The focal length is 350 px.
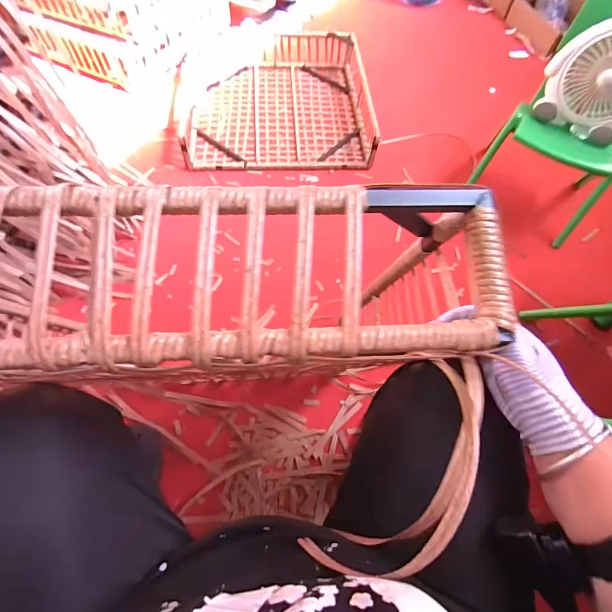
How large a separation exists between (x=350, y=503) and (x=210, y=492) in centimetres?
46.8

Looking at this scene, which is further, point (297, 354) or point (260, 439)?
point (260, 439)

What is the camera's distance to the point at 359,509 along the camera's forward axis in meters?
0.398

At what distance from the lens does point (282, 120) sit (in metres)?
1.416

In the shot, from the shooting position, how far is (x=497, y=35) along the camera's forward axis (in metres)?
1.844

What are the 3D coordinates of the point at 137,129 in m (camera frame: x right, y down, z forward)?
(-0.785, -0.823, 1.650)

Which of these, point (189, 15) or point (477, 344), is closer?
point (477, 344)

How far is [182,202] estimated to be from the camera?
27.0cm

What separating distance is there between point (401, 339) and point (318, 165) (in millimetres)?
1161

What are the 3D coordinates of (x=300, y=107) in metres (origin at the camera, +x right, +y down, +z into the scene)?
(-0.021, -0.821, 1.465)

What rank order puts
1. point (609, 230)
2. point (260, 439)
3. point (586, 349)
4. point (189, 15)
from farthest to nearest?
point (189, 15), point (609, 230), point (586, 349), point (260, 439)

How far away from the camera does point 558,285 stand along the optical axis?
1.034m

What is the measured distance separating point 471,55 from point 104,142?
1881mm

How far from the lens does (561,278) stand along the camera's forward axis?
41.23 inches

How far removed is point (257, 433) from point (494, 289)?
0.686 metres

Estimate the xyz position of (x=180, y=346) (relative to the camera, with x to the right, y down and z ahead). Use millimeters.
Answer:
(-87, 28, 246)

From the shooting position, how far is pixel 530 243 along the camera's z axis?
3.813 ft

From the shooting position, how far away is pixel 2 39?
59.7 centimetres

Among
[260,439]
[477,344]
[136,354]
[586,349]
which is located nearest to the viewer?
[136,354]

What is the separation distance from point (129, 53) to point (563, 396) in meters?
1.743

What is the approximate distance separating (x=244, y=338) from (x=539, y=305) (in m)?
1.021

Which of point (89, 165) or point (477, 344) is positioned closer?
point (477, 344)

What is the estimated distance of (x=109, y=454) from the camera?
418 mm
